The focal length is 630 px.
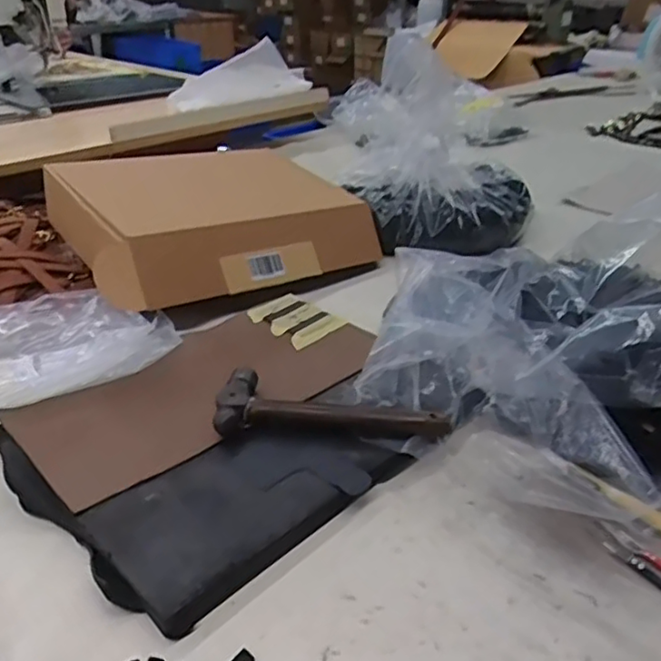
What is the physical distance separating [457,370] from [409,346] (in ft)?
0.163

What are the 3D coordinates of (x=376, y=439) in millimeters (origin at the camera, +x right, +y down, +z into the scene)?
(38, 91, 530)

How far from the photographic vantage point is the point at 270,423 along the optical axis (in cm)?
53.8

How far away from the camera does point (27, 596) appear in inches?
16.20

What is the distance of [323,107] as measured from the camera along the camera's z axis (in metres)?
1.690

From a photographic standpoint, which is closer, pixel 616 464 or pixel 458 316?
pixel 616 464

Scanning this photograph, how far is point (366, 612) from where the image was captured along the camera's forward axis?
40.7cm

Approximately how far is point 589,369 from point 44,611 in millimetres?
515

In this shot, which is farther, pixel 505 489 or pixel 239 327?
pixel 239 327

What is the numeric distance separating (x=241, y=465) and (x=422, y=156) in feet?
2.266

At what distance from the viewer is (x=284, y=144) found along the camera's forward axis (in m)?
1.684

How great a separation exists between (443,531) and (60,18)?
1.794 meters

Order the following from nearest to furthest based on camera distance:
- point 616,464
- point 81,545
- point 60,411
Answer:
1. point 81,545
2. point 616,464
3. point 60,411

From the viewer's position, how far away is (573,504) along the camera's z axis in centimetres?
48.3

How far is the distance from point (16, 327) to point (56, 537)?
0.959ft

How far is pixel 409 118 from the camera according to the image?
106.7cm

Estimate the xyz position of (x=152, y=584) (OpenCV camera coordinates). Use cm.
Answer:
(-11.3, 16.1, 40.1)

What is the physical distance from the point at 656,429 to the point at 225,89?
4.074 feet

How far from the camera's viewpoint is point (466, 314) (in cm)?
61.6

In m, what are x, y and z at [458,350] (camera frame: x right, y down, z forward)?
(0.120, 0.019, 0.592)

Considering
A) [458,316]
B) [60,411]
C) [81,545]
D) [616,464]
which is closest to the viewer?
[81,545]

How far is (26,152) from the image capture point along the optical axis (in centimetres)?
129.4

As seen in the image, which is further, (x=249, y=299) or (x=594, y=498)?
(x=249, y=299)
